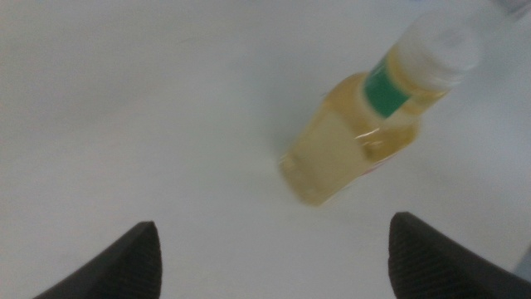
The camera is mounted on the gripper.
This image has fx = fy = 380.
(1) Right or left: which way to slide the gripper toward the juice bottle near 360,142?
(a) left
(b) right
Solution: (b) right
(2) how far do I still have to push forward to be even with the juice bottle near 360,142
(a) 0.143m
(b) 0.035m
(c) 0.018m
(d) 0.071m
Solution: (a) 0.143m
